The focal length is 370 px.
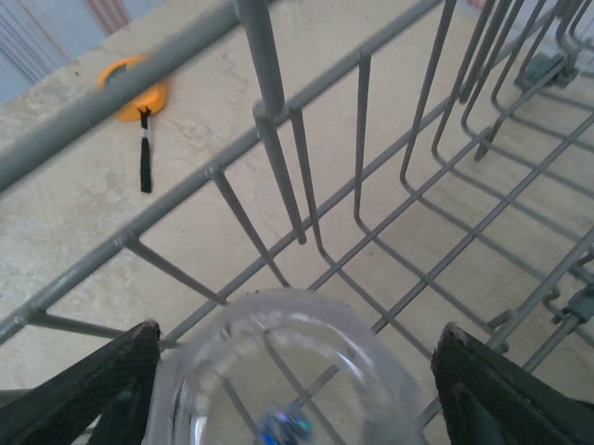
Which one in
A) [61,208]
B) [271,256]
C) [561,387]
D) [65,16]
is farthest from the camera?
[65,16]

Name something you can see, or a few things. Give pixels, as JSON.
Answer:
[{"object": "wires", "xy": [135, 83]}, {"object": "clear cup", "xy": [288, 371]}]

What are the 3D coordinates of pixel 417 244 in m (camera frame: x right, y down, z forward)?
(0.084, 0.017, 0.250)

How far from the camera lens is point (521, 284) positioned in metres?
0.23

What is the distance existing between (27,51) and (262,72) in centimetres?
46.4

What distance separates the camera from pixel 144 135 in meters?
0.31

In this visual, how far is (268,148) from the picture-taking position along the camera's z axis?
0.10m

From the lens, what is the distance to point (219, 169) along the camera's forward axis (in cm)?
10.0

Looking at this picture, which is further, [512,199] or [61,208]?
[61,208]

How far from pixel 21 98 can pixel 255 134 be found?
372 mm

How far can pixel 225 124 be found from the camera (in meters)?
0.31

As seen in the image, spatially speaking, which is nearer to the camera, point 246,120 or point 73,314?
point 73,314

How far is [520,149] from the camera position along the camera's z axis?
0.27 m

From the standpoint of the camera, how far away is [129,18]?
443 millimetres

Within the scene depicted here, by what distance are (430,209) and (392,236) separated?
35 mm

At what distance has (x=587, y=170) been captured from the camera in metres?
0.26

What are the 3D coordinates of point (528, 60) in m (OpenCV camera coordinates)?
(0.166, -0.113, 0.257)

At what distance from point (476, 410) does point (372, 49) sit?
0.327ft
